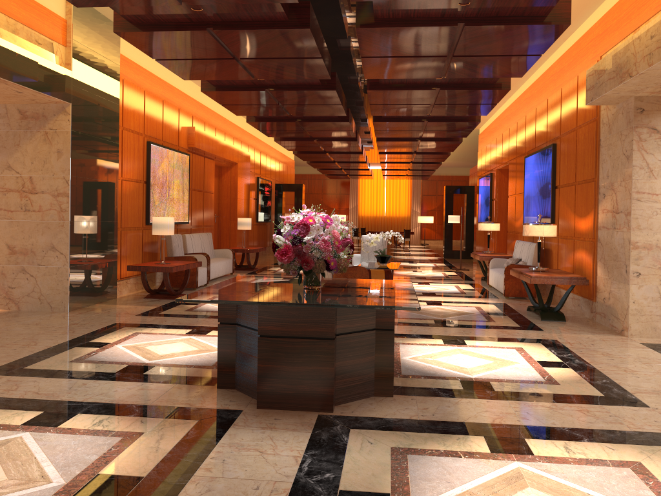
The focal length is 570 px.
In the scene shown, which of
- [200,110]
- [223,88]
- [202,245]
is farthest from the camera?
[200,110]

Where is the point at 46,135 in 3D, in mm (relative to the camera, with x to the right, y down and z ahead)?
(-3737, -1174, 7535)

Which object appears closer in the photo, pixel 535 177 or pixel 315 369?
pixel 315 369

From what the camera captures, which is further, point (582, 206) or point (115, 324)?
point (582, 206)

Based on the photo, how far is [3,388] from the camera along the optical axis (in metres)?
4.20

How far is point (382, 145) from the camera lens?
15.4 metres

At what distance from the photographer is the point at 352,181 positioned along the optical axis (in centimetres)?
3128

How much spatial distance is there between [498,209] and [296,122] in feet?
19.4

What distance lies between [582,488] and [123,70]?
28.3ft

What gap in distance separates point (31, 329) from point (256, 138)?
40.6 ft

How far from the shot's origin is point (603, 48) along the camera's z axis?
7397 millimetres

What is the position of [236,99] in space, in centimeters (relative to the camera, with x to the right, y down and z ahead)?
(-159, -213, 966)

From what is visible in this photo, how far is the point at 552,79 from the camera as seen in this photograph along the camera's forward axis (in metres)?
9.74

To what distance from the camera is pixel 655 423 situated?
146 inches

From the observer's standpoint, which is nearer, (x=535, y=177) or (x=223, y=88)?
(x=223, y=88)

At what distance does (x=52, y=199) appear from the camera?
297 inches

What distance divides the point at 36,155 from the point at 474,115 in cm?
741

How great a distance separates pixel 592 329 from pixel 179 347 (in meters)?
4.89

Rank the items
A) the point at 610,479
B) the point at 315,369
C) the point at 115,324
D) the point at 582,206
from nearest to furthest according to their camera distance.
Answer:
the point at 610,479 → the point at 315,369 → the point at 115,324 → the point at 582,206

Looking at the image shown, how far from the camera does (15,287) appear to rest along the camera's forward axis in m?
7.60

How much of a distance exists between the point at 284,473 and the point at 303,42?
4.89 meters

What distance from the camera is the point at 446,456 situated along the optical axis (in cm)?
313

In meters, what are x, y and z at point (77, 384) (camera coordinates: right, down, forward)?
(-1.92, 1.21, 4.33)
